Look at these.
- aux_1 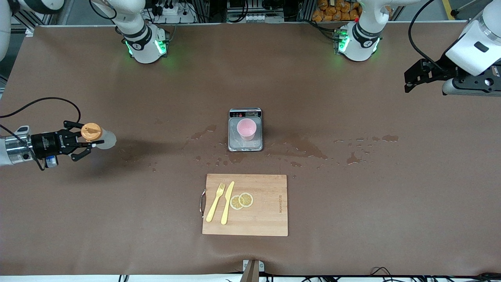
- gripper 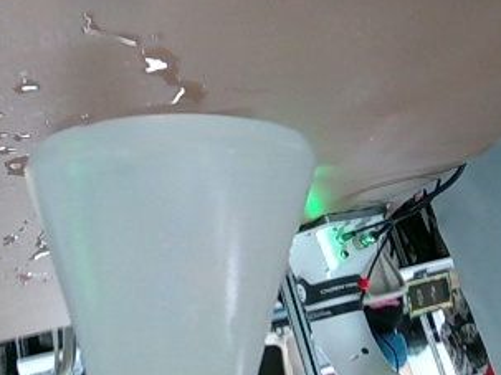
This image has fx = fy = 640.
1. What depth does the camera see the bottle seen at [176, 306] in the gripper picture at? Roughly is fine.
12 cm
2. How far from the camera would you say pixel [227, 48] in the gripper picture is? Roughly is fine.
50 cm
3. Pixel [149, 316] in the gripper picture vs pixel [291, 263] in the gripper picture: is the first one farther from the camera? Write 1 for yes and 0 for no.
0
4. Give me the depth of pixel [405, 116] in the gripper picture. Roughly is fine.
81 cm
